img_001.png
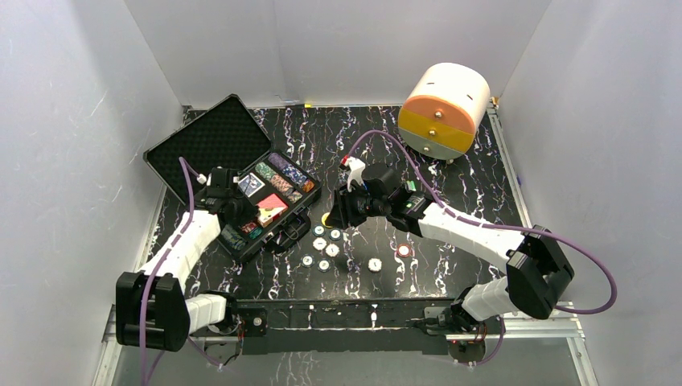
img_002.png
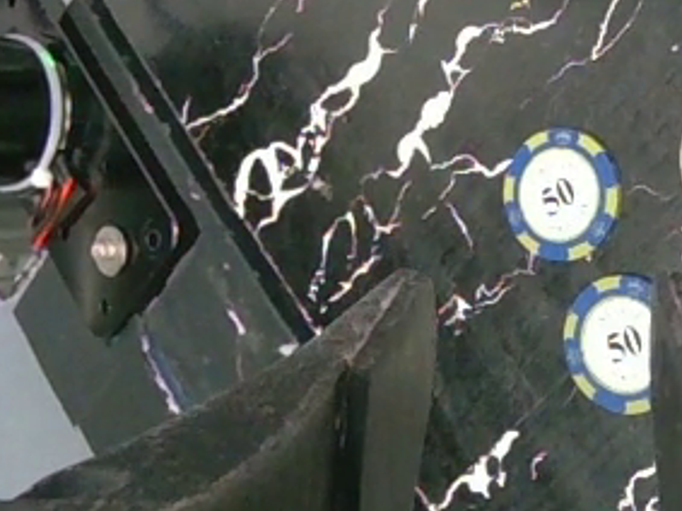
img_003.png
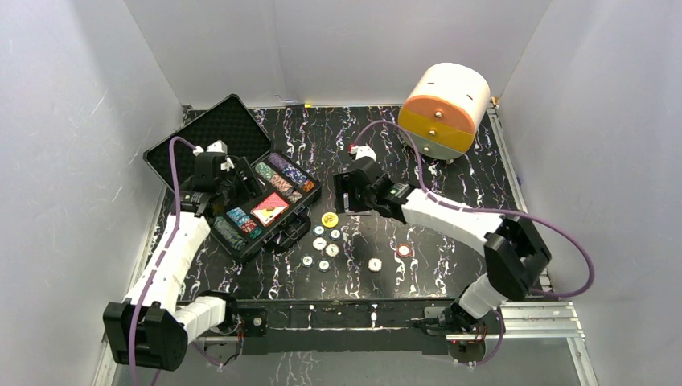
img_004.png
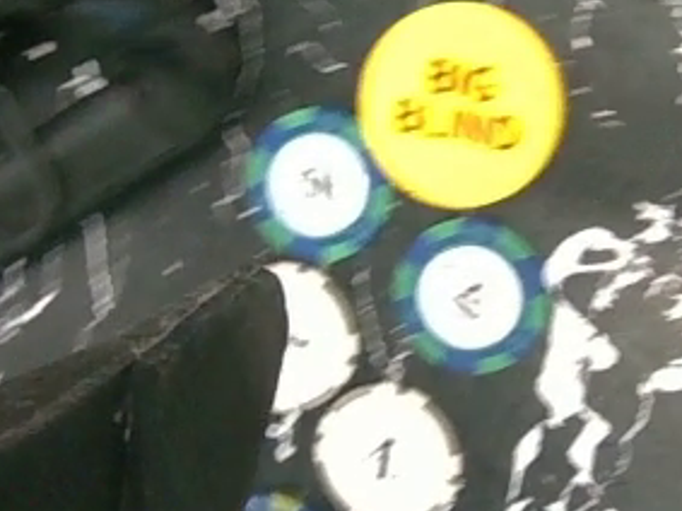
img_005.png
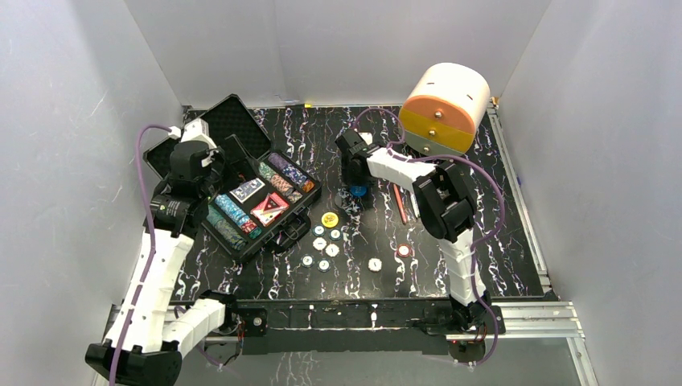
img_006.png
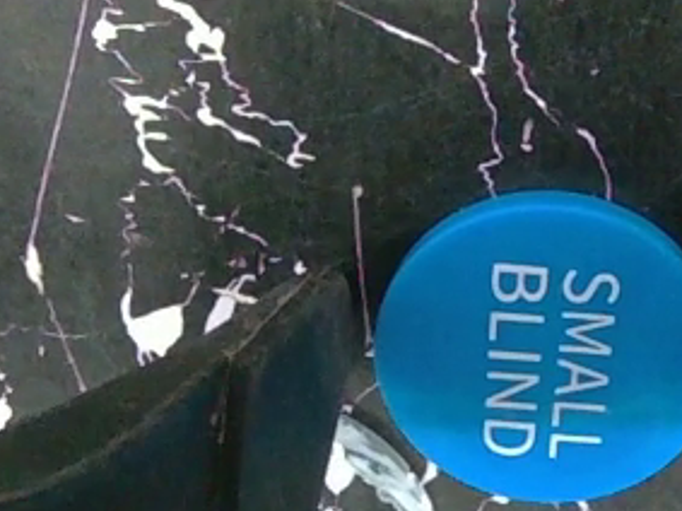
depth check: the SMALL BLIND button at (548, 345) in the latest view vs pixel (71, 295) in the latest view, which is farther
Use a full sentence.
Of the SMALL BLIND button at (548, 345) in the latest view and pixel (71, 295) in the latest view, the camera is farther from pixel (71, 295) in the latest view.
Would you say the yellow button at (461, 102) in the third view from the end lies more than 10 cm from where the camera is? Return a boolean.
True
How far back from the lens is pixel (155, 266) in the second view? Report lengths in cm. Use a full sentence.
The estimated depth of pixel (155, 266) in the second view from the camera is 43.4 cm.
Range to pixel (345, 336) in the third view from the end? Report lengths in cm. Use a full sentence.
In camera coordinates, pixel (345, 336) in the third view from the end has a depth of 28.5 cm.
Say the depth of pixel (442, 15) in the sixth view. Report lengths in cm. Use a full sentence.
The camera's distance to pixel (442, 15) in the sixth view comes out to 13.6 cm.
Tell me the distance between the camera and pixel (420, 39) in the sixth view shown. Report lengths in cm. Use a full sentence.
From where the picture was taken, pixel (420, 39) in the sixth view shown is about 13.8 cm away.
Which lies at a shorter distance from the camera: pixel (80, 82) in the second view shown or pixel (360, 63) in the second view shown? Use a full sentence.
Pixel (80, 82) in the second view shown and pixel (360, 63) in the second view shown differ in depth, and the closer of them is pixel (360, 63) in the second view shown.
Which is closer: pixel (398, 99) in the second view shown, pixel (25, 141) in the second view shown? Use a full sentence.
Comparing pixel (398, 99) in the second view shown with pixel (25, 141) in the second view shown, the nearer to the camera is pixel (398, 99) in the second view shown.
